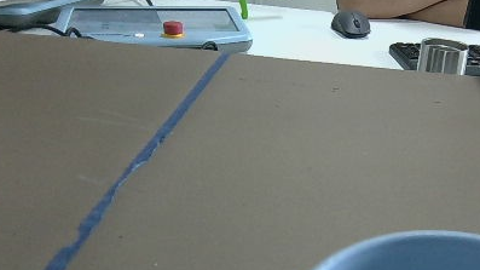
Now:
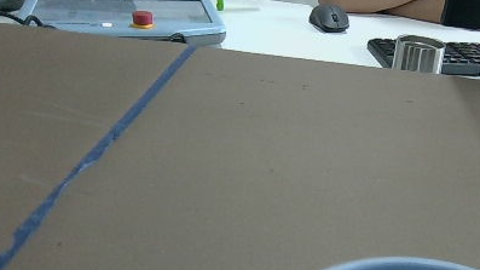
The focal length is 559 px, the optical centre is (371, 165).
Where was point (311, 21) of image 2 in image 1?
[333, 27]
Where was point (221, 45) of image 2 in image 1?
[250, 52]
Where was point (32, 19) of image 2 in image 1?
[72, 31]
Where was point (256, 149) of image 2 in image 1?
[294, 149]
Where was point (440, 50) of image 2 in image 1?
[464, 52]
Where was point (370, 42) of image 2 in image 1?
[392, 47]
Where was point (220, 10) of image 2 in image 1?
[245, 18]
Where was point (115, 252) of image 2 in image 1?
[171, 243]
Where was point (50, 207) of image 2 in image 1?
[108, 204]
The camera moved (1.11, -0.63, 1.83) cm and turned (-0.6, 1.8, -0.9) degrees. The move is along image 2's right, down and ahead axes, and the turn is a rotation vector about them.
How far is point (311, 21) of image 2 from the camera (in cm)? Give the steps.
Same point in image 1: (333, 27)
Lens distortion: small
With the camera's turn undone = (333, 27) rotated by (0.6, -1.8, 0.9) degrees = (317, 20)
Parallax in x = 317 - 311 = 6 px, too small to triangulate
Depth ≈ 111.2 cm
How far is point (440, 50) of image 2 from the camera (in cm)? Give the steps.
Same point in image 1: (464, 52)
Lens distortion: small
With the camera's turn undone = (464, 52) rotated by (0.6, -1.8, 0.9) degrees = (448, 48)
Parallax in x = 448 - 440 = 8 px, too small to triangulate
Depth ≈ 63.7 cm
